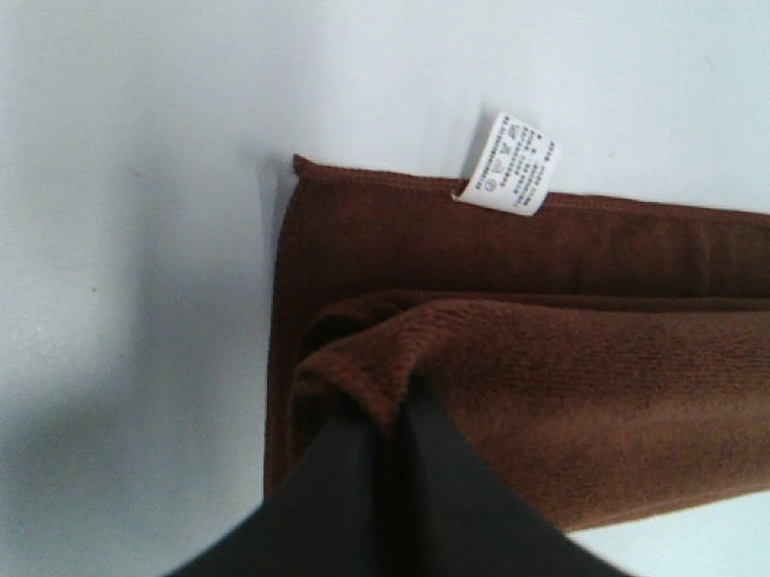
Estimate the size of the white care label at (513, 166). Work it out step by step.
Actual size ~ 2.7 cm
Opposite edges: (493, 208), (533, 127)
Size in pixels = sqrt((533 - 493)**2 + (208 - 127)**2) = 90 px
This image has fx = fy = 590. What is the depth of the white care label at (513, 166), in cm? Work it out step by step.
Depth = focal length * actual size / size in pixels = 590 * 2.7 / 90 = 17.7 cm
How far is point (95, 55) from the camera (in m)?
0.15
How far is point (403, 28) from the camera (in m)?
0.19
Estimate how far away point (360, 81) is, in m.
0.18
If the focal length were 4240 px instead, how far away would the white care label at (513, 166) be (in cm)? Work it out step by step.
Depth = focal length * actual size / size in pixels = 4240 * 2.7 / 90 = 127.2 cm
